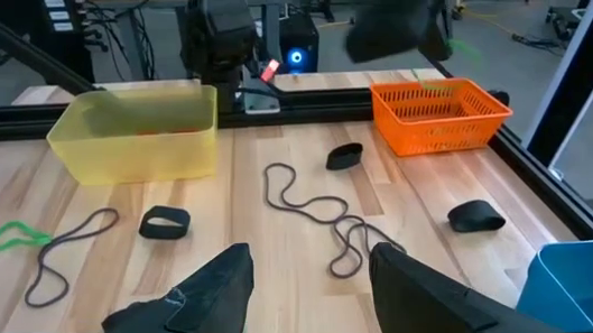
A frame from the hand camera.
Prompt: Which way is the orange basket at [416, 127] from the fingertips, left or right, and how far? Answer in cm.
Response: right 15.1 cm

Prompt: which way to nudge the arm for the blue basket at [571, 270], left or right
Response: right

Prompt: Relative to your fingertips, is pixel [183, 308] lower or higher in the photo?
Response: lower

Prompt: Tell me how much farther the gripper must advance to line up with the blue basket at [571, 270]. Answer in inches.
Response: 6.2 in

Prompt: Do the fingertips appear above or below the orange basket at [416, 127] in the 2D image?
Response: below

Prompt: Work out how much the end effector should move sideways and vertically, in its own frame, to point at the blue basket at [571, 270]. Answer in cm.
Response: right 22.2 cm / down 10.1 cm

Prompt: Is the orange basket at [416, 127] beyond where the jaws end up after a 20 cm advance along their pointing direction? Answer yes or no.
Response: yes

